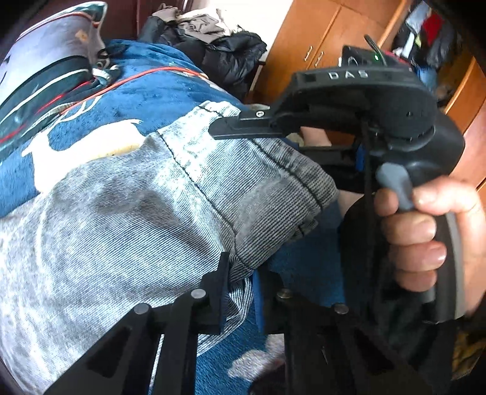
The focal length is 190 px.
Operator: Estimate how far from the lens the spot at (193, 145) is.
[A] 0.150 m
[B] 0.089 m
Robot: A
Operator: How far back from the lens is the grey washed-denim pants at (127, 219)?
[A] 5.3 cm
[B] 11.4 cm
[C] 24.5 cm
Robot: B
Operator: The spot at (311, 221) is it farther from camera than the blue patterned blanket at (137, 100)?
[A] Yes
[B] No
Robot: B
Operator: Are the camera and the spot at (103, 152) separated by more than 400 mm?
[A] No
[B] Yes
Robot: A
